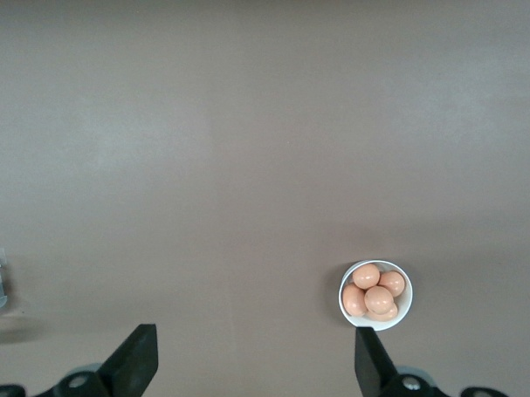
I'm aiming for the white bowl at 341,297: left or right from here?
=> right
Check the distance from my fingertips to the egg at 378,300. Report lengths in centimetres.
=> 38.7
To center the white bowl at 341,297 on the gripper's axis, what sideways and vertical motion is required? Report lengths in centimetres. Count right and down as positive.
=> [11.4, 12.9]
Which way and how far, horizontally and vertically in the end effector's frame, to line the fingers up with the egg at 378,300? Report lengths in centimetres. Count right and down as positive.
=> [16.1, 11.6]
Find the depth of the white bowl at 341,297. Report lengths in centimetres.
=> 55.8
